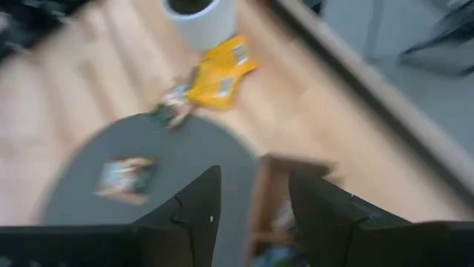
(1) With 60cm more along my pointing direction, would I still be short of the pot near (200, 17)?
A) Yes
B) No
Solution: B) No
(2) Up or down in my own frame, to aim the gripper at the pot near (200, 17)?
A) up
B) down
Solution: A) up
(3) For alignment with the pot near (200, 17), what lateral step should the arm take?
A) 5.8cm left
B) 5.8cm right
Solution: A) 5.8cm left
